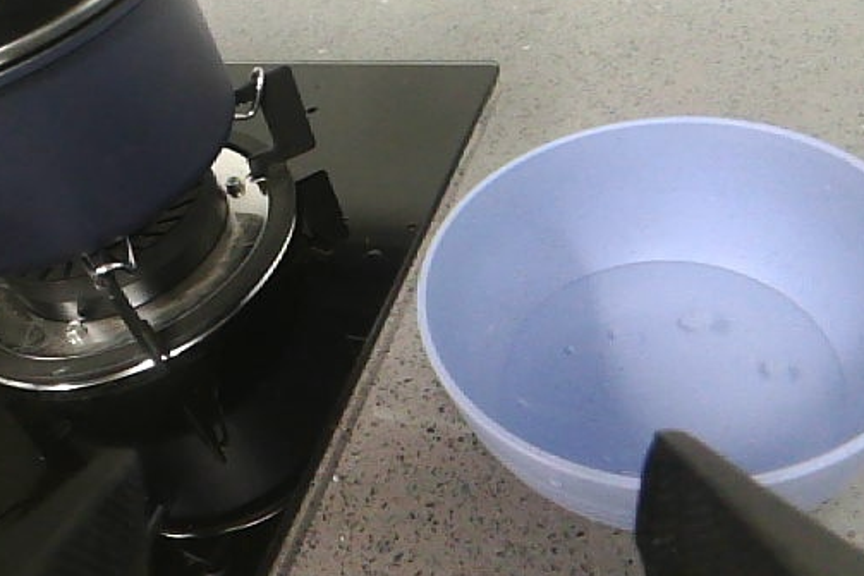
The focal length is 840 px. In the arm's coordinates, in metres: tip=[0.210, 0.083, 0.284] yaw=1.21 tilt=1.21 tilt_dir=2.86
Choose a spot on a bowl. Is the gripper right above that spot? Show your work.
Bowl: at (724, 281)
Spot straight below the gripper: below the picture
Gap right in the picture ≈ 0.094 m
Gap up in the picture ≈ 0.158 m
Picture right, in the arm's axes = (cos(yaw), sin(yaw)) = (cos(1.21), sin(1.21)) = (0.353, 0.936)
Picture up, in the arm's axes = (-sin(yaw), cos(yaw)) = (-0.936, 0.353)
Move = gap right · picture right + gap up · picture up = 0.094 · (0.353, 0.936) + 0.158 · (-0.936, 0.353) = (-0.115, 0.144) m
Target = tip + move = (0.210, 0.083) + (-0.115, 0.144) = (0.095, 0.227) m
Distance to move = √((-0.115)² + 0.144²) = 0.184 m
Lined up (within 0.02 m)? 0.184 ≥ 0.02, so no
